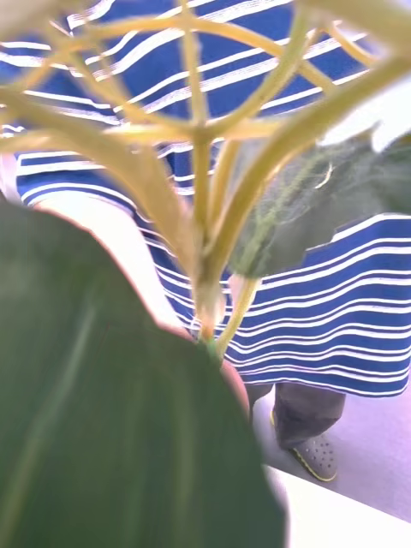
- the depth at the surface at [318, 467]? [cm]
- 108.5 cm.
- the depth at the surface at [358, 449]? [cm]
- 114.1 cm.
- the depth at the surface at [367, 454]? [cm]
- 112.7 cm.
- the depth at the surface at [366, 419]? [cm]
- 121.1 cm.
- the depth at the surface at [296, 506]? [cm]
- 43.1 cm.
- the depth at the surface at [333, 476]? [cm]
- 107.7 cm.
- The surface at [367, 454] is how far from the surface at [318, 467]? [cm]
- 18.6 cm.
